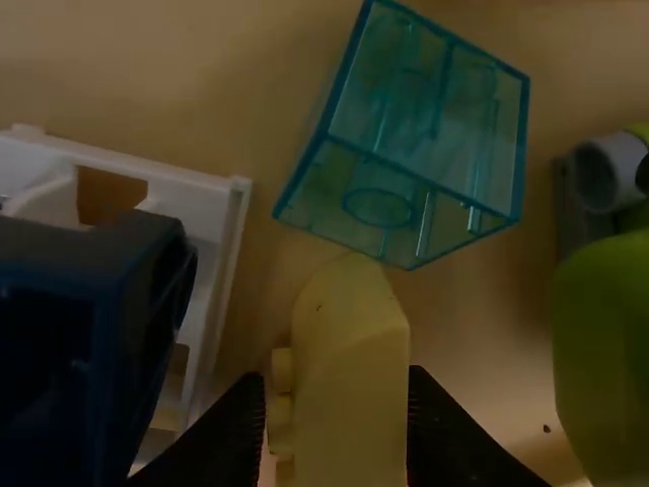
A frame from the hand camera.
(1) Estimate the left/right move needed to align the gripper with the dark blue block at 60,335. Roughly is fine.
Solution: Left: 3 cm.
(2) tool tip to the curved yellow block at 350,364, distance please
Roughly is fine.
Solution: 3 cm.
